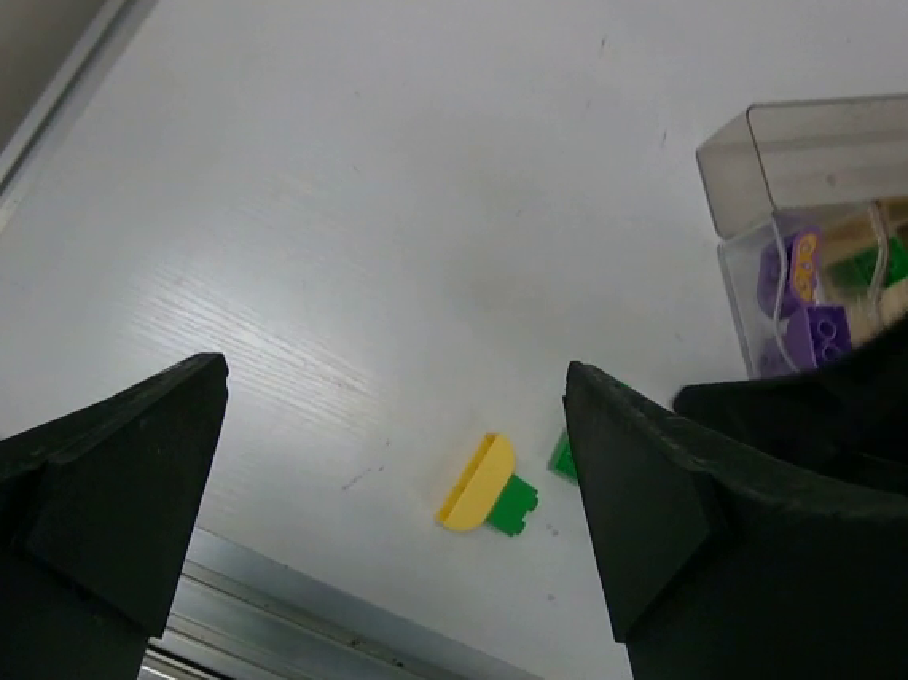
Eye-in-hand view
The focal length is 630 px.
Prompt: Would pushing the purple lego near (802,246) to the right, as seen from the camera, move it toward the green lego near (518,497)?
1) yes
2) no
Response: 2

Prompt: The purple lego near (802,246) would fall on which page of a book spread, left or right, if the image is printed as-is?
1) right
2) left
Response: 1

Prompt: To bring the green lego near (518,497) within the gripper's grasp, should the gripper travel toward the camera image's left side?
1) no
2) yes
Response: 1

